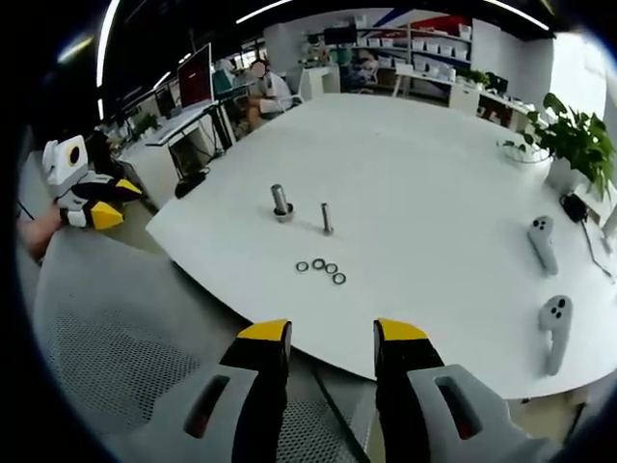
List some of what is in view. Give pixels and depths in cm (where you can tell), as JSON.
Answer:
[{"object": "potted plant", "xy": [571, 135]}, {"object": "white table", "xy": [415, 164], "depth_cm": 44.1}, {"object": "thin threaded stud", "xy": [327, 219], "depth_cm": 30.6}]

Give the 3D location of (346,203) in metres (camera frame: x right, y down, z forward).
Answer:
(0.041, -0.053, 0.375)

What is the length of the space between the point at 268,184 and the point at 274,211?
0.400 ft

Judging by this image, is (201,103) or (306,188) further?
(201,103)

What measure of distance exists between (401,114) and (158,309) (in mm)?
994

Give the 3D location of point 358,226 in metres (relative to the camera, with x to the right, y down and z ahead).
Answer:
(0.056, -0.010, 0.335)

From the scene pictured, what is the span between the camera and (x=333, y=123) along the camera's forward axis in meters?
0.660

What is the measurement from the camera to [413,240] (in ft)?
0.993

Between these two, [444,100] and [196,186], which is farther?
[444,100]

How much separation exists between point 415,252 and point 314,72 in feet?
13.108

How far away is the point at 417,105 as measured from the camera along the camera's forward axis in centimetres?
81.0

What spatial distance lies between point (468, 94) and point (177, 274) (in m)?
3.216

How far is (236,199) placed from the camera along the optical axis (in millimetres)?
428

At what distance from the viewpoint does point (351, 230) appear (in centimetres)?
33.1

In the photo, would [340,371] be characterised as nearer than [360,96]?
Yes

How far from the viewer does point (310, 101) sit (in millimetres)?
954

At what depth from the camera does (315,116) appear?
75.1 centimetres

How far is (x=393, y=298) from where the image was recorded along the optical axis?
24.8 cm
